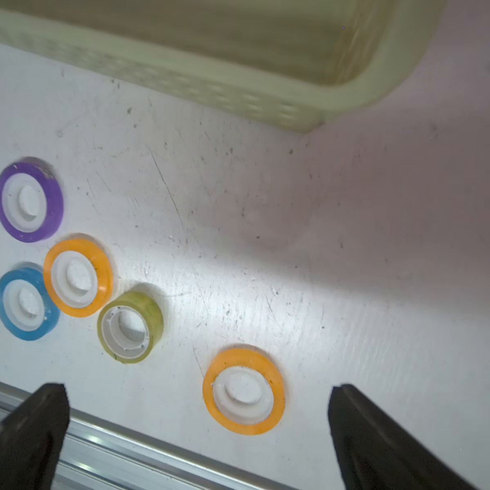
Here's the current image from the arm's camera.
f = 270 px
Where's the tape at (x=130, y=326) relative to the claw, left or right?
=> left
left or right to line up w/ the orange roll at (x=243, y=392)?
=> right
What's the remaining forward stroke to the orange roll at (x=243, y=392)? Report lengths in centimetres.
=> ~6.9 centimeters
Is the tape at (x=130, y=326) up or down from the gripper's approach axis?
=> down
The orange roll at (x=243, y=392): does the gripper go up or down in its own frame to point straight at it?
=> down
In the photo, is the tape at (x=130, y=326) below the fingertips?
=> no
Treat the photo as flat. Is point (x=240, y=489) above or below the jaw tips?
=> below
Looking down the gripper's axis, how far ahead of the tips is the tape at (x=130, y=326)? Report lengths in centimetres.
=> ~9.8 centimeters
